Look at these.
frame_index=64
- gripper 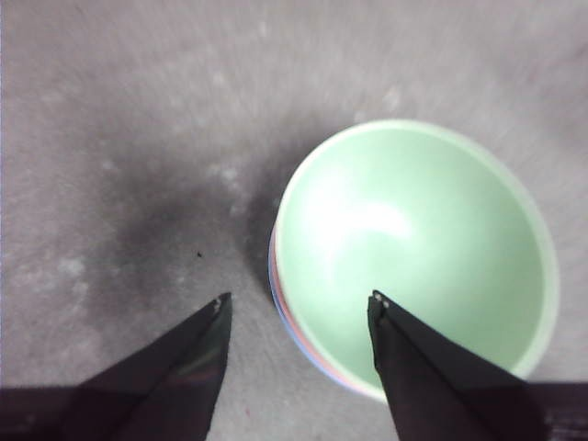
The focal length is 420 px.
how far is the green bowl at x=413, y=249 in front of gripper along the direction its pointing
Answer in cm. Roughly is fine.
16 centimetres
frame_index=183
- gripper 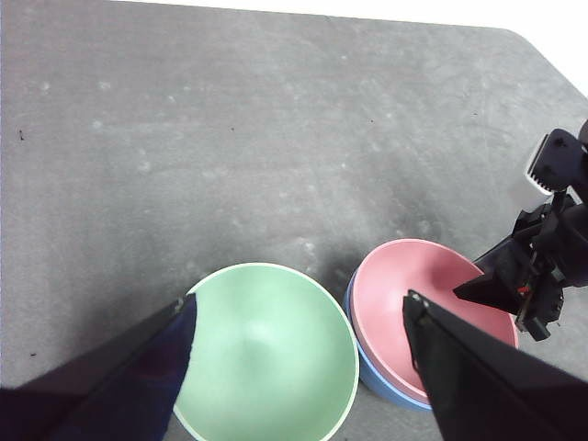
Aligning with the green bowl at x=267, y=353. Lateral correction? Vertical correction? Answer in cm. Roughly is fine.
left by 3 centimetres / down by 17 centimetres
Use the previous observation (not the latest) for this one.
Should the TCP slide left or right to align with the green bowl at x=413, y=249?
right
